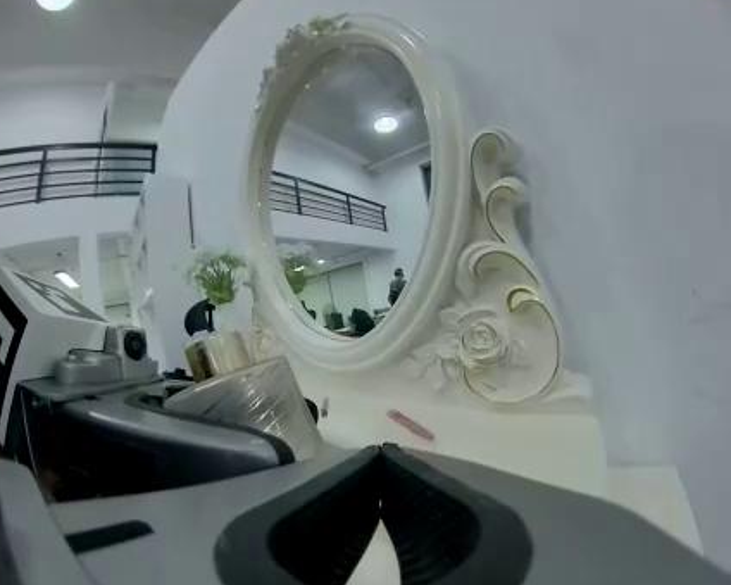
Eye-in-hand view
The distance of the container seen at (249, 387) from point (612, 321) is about 34.2 centimetres.
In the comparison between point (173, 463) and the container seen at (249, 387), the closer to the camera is point (173, 463).
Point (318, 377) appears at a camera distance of 47.2 centimetres.
